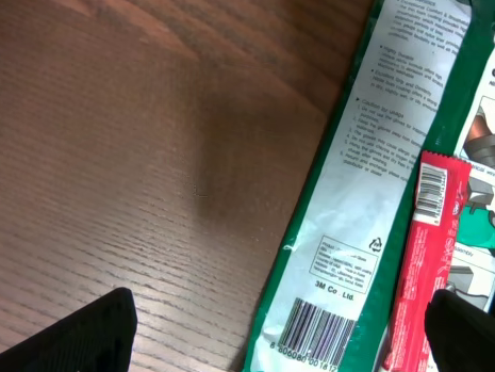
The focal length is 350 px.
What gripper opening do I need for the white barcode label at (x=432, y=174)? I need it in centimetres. 1.5 centimetres
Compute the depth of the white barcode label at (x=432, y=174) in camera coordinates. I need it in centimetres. 19.5 centimetres
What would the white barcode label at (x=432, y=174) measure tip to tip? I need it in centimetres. 3.2 centimetres
